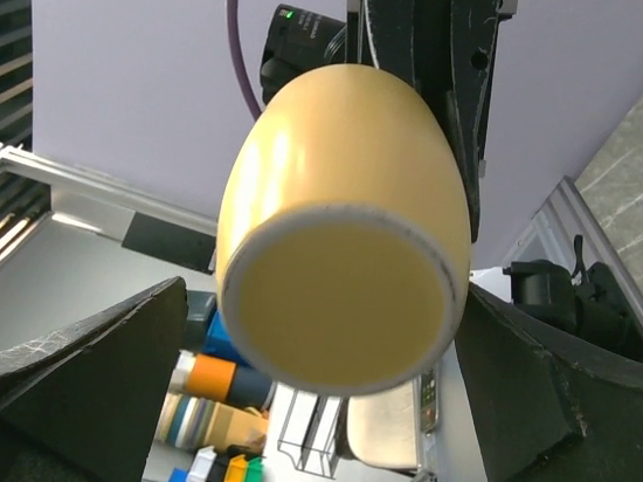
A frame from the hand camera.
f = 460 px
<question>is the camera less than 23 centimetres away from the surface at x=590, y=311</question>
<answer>no</answer>
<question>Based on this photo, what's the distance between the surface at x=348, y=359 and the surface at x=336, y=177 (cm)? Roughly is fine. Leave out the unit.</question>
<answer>5</answer>
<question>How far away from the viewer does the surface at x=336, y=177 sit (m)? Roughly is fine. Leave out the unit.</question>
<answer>0.10</answer>
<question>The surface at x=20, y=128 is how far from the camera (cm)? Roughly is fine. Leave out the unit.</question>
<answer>291</answer>
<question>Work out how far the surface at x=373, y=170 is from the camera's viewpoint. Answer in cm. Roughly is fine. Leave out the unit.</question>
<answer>10</answer>
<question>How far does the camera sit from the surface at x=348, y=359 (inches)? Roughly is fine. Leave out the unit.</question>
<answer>4</answer>
